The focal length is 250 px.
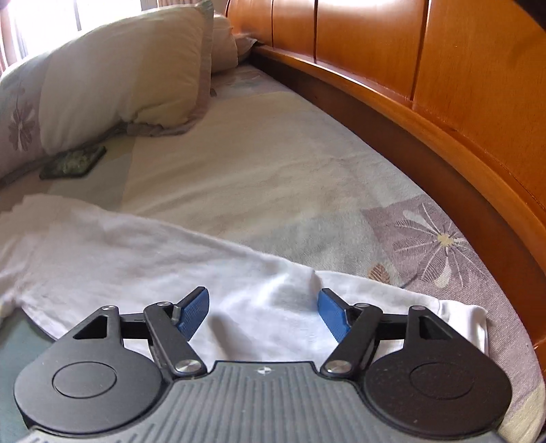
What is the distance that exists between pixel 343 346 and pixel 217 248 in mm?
153

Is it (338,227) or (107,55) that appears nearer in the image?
(338,227)

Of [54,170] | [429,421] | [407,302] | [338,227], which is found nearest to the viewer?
[429,421]

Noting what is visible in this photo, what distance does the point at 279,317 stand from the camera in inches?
6.18

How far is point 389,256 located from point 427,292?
43mm

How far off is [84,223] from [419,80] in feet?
1.359

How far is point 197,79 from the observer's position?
39.7 cm

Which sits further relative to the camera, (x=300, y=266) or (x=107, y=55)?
(x=107, y=55)

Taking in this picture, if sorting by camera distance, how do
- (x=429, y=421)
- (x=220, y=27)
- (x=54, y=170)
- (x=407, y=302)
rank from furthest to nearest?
(x=220, y=27) → (x=54, y=170) → (x=407, y=302) → (x=429, y=421)

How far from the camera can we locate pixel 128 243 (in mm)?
216

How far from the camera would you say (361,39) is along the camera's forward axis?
0.856 ft

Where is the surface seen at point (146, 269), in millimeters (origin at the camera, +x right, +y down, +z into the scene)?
(-96, 29, 193)

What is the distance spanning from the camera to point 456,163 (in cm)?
17.2

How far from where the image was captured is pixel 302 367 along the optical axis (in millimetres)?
56

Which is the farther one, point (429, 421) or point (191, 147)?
point (191, 147)

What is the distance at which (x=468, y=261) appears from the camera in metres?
0.168

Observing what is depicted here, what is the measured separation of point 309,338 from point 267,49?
0.711m

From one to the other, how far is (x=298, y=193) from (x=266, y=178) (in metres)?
0.041

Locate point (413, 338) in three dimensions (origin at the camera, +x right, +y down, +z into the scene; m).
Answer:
(0.045, 0.032, 0.063)

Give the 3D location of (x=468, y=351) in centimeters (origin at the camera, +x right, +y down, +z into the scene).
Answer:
(6.1, 3.5, 5.2)

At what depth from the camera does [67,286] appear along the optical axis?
0.605 feet

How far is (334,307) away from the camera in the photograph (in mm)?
105

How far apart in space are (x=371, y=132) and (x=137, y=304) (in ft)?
1.129
